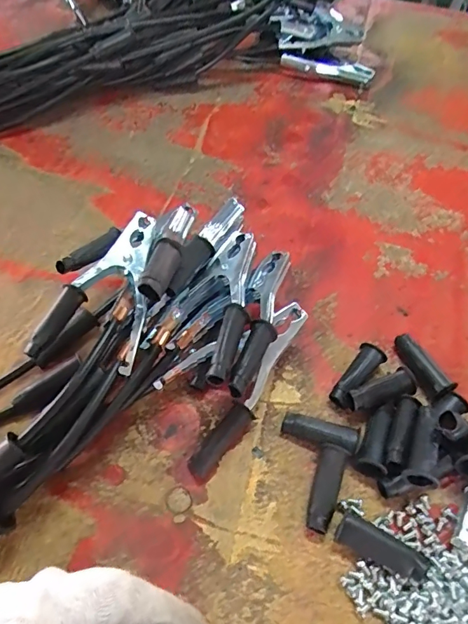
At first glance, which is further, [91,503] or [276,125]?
[276,125]

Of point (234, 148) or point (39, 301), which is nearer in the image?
point (39, 301)

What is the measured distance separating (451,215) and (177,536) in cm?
45.7

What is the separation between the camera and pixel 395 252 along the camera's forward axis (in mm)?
492

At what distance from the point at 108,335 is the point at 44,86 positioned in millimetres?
384

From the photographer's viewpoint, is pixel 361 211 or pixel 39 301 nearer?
pixel 39 301

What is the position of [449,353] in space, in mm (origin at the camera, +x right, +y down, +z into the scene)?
(205, 39, 423)

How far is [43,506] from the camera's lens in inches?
12.86

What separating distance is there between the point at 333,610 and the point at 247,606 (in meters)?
0.058

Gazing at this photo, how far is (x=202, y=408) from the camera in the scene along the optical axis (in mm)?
375

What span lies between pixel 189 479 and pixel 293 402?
107 mm

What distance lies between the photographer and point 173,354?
355mm

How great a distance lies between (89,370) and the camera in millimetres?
338

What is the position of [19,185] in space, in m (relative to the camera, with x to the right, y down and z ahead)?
(-0.249, -0.146, 0.517)

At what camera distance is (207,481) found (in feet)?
1.124

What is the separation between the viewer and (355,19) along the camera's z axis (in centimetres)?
83.5

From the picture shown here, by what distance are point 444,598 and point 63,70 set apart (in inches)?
26.05

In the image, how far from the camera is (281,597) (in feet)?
0.993

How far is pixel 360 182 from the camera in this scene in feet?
1.820

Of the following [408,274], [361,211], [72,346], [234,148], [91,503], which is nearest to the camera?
[91,503]

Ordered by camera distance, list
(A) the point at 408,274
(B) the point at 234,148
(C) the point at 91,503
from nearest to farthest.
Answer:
(C) the point at 91,503, (A) the point at 408,274, (B) the point at 234,148

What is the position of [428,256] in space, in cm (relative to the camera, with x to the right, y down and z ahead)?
(21.4, -6.1, 49.2)

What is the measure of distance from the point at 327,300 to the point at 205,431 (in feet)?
0.590
